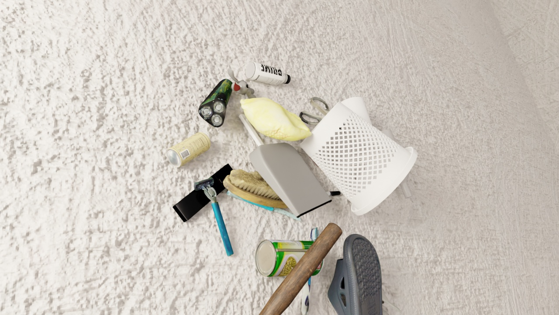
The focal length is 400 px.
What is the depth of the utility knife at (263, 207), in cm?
80.6
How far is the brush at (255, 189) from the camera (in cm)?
79.1
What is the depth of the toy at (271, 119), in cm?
85.4
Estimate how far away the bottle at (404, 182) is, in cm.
112.2
